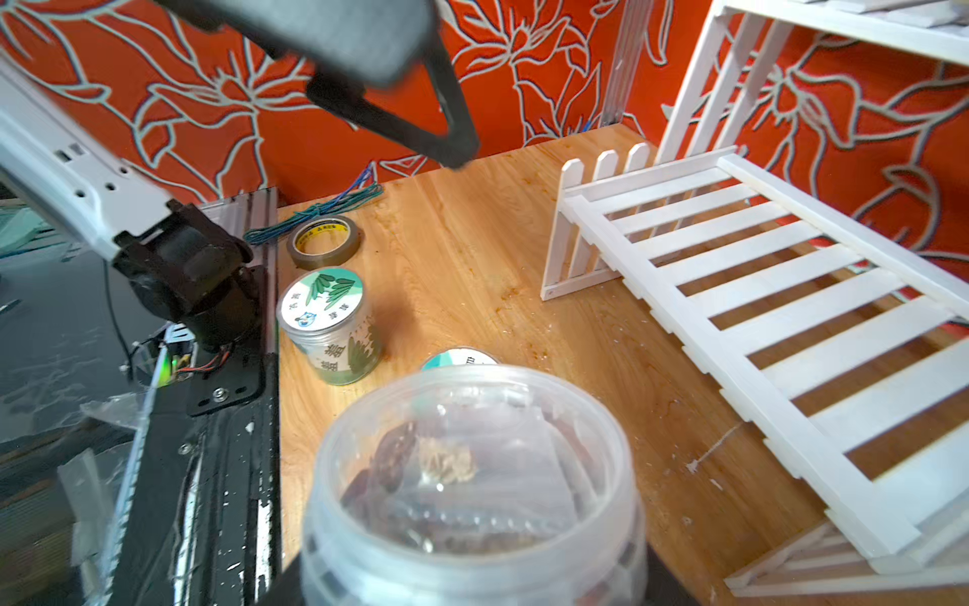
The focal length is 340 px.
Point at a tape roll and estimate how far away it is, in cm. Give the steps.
Position in the image: (334, 221)
Edges: (287, 247), (359, 235)
Size in the image = √((359 - 287)² + (247 - 235)²) = 73 px
Real size ≈ 10.4 cm
Distance from the camera = focal length · real size / size in the image = 340 · 10.4 / 73 = 48.4 cm
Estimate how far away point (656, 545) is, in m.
0.267
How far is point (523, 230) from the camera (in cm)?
52.7
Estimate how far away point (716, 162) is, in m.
0.378
